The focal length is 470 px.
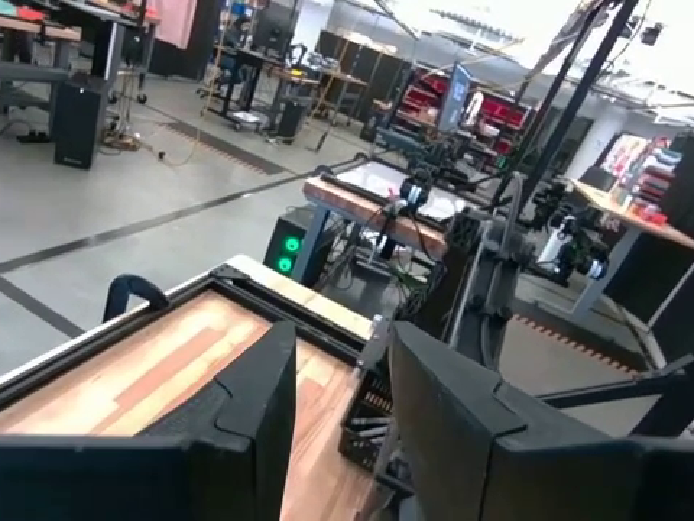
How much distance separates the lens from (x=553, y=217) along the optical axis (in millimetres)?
2226

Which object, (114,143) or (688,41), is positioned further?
(688,41)

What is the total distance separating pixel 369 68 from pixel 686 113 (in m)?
3.19

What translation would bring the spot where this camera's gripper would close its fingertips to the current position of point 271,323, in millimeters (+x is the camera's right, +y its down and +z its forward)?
(-139, 94, 728)

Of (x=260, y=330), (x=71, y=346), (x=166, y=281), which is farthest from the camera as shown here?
(x=166, y=281)

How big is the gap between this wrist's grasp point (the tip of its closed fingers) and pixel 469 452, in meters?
0.05

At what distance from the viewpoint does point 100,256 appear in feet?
7.96

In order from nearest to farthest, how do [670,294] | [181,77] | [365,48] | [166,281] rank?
[166,281] → [670,294] → [365,48] → [181,77]

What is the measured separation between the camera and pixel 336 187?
6.302ft

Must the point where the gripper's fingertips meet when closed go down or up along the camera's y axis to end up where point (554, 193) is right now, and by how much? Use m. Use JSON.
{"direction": "up", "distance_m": 0.360}

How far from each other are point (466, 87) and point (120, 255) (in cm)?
239.5

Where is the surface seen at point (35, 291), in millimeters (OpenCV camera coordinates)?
(-1401, 139, 1976)

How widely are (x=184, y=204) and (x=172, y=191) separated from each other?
24.0 centimetres

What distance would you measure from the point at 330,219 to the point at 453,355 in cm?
207.1

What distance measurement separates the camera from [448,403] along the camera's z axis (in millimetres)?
73

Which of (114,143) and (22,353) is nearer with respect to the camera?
(22,353)

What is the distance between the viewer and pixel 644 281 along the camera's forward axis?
13.471ft

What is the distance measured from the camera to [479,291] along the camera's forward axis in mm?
405

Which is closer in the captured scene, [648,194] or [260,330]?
[260,330]

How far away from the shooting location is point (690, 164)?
4008mm

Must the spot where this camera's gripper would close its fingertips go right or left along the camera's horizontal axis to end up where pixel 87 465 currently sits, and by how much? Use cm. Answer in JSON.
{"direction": "left", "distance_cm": 1.9}

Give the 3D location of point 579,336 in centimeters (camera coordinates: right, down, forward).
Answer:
(182.3, 60.1, 385.9)

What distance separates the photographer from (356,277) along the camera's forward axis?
297.3 centimetres

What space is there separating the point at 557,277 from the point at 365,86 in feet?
14.00

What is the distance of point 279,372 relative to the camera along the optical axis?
76mm

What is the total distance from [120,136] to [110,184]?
3.342ft

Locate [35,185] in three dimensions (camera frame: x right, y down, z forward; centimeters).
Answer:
(-201.6, -48.4, 284.8)
